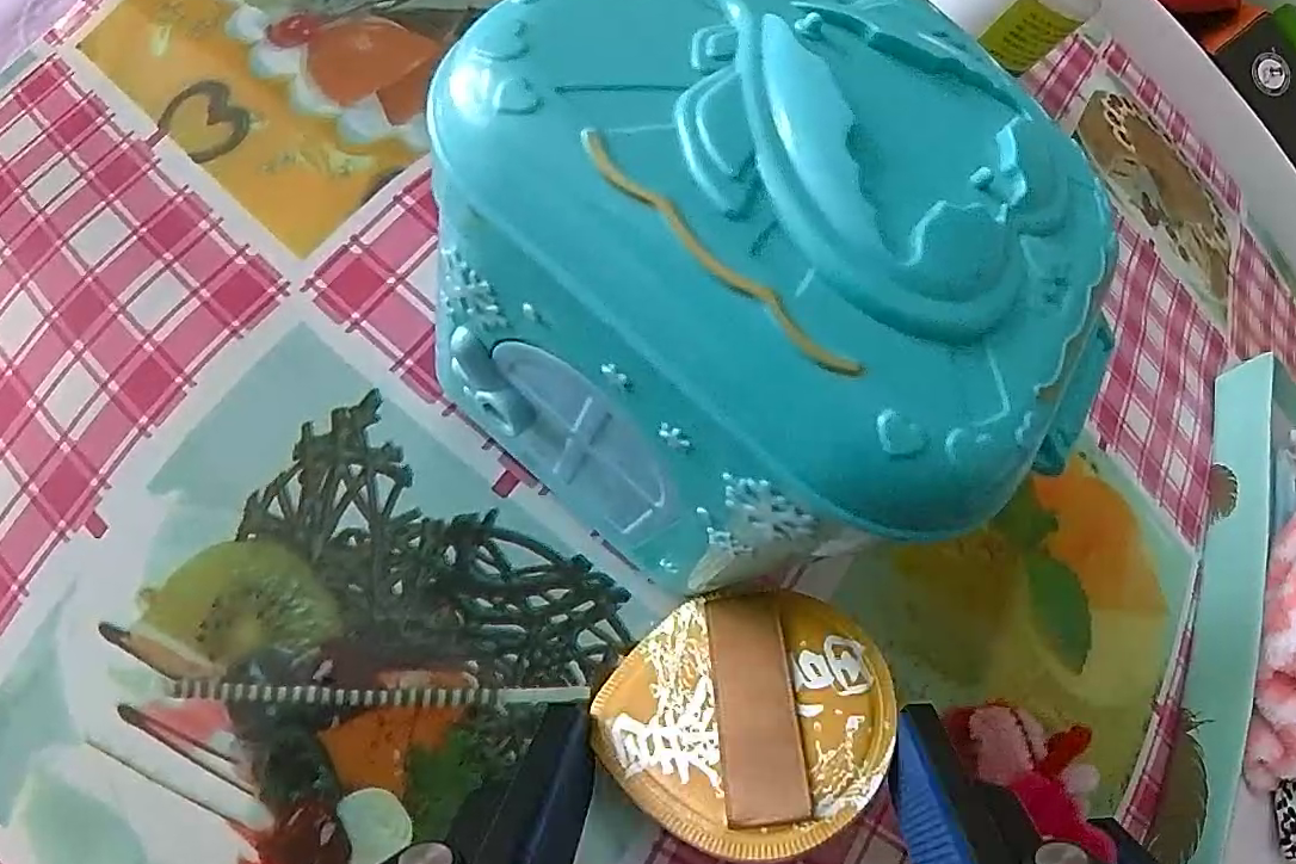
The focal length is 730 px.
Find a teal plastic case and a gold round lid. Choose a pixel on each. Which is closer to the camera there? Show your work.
Teal plastic case: pixel (775, 229), depth ≈ 6.3 cm
Gold round lid: pixel (745, 724), depth ≈ 11.6 cm
Depths: 6.3 < 11.6
Closer to the camera: teal plastic case
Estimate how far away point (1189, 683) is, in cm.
19.5
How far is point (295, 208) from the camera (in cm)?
12.2
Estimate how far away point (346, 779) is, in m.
0.106
